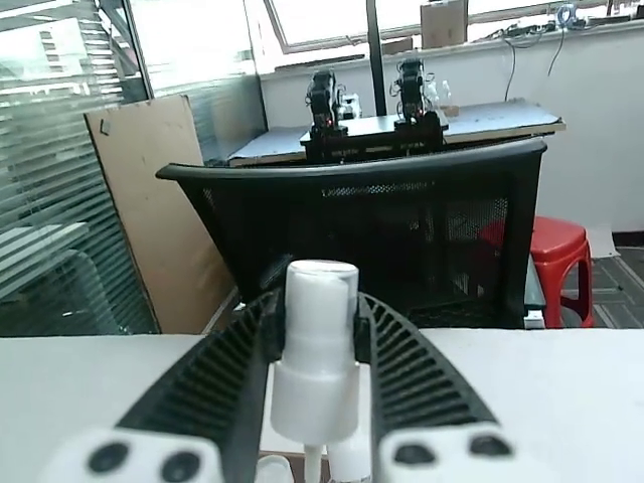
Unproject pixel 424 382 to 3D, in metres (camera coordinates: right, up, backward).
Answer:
(0.022, -0.030, -0.094)

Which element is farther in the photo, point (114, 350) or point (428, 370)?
point (114, 350)

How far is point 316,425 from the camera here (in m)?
0.13

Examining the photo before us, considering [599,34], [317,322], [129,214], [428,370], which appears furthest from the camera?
[599,34]

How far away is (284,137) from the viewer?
1.97 meters

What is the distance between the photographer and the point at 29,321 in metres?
0.85

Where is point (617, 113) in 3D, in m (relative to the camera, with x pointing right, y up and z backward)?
(1.213, 0.495, -1.843)

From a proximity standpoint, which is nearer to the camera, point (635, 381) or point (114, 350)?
point (635, 381)

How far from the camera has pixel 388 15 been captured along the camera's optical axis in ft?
6.62

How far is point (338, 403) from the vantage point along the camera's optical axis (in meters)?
0.13

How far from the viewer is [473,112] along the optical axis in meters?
1.79

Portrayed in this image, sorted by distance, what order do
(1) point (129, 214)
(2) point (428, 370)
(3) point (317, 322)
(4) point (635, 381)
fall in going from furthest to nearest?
(1) point (129, 214)
(4) point (635, 381)
(3) point (317, 322)
(2) point (428, 370)

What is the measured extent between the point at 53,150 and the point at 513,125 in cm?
130.1

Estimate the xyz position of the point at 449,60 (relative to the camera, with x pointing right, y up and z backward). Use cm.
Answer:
(54.7, 72.1, -188.6)

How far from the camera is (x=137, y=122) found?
106.3cm

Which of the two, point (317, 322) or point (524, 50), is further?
point (524, 50)

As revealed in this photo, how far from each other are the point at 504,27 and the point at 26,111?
1.75m

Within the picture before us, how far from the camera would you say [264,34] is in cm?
213.5

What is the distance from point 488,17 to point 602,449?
75.25 inches

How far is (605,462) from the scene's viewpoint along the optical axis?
334mm

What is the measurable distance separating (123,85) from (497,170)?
97.9 centimetres

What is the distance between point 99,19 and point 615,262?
6.699 feet

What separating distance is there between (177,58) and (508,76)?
130.5 centimetres
